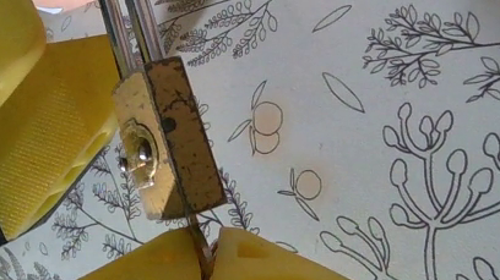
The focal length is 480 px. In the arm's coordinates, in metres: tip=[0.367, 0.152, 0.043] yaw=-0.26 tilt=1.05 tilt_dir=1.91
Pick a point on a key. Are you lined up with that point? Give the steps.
Key: at (196, 236)
Spot straight below the gripper: (203, 257)
Offset right in the image ≈ 0.007 m
Offset up in the image ≈ 0.004 m
Image right, in the arm's axes = (cos(yaw), sin(yaw)) = (cos(-0.26), sin(-0.26)) = (0.966, -0.257)
Image up, in the arm's axes = (-sin(yaw), cos(yaw)) = (0.257, 0.966)
Move = offset right * image right + offset up * image up = 0.007 * (0.966, -0.257) + 0.004 * (0.257, 0.966) = (0.008, 0.002) m
New position = tip + move = (0.367, 0.152) + (0.008, 0.002) = (0.375, 0.154) m
Length of the move = sqrt(0.008^2 + 0.002^2) = 0.008 m
Lined up (within 0.02 m)? 0.008 < 0.02, so yes
